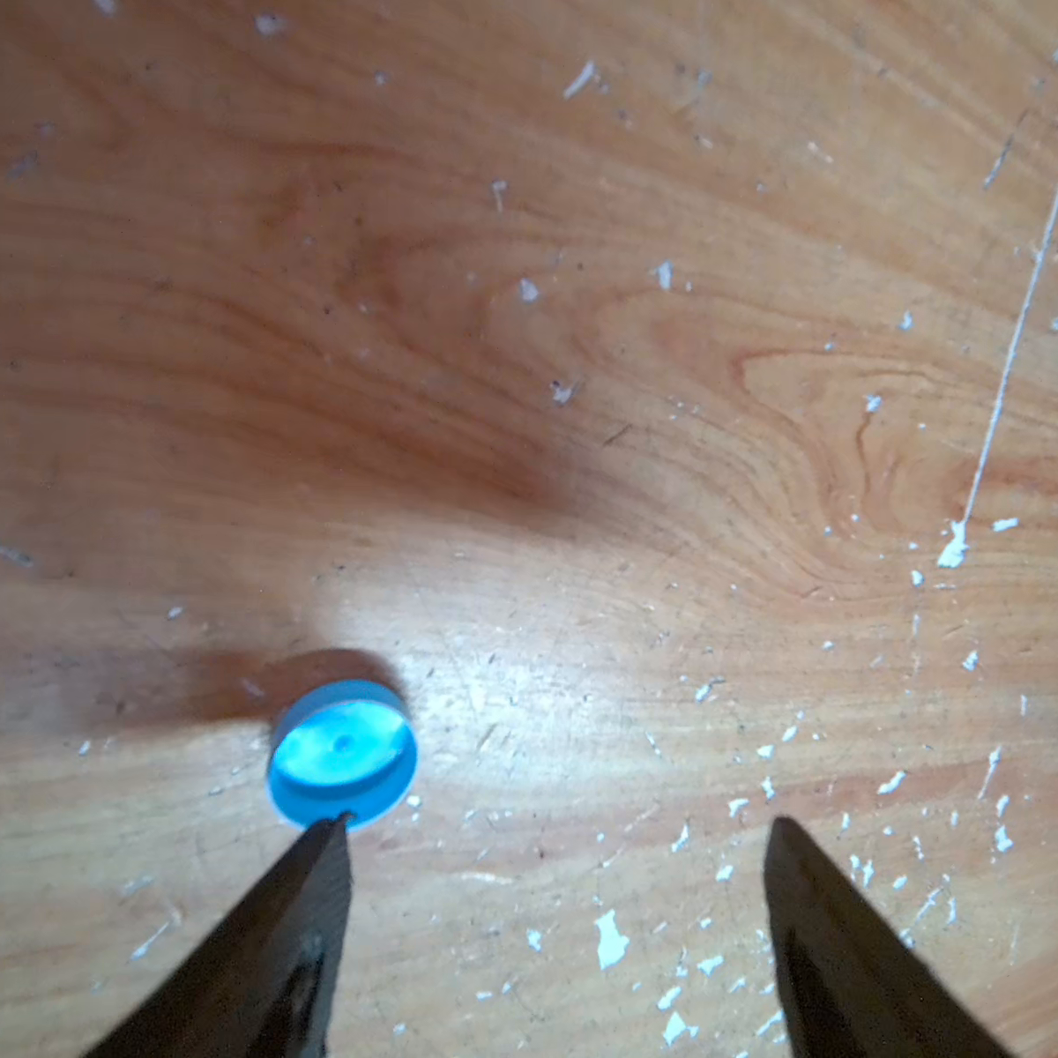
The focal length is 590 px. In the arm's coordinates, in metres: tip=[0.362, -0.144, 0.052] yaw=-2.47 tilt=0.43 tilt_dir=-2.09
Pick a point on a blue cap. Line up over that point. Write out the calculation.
Blue cap: pixel (344, 755)
Going straight down, the gripper lands at: (487, 718)
Offset right in the picture: about -0.029 m
Offset up in the picture: about 0.002 m
Picture right, in the arm's axes = (cos(yaw), sin(yaw)) = (cos(-2.47), sin(-2.47)) = (-0.783, -0.622)
Picture up, in the arm's axes = (-sin(yaw), cos(yaw)) = (0.622, -0.783)
Move = offset right * picture right + offset up * picture up = -0.029 * (-0.783, -0.622) + 0.002 * (0.622, -0.783) = (0.024, 0.016) m
Target = tip + move = (0.362, -0.144) + (0.024, 0.016) = (0.386, -0.128) m
Distance to move = sqrt(0.024^2 + 0.016^2) = 0.029 m
Lined up before moving (within 0.02 m)? 0.029 >= 0.02, so no
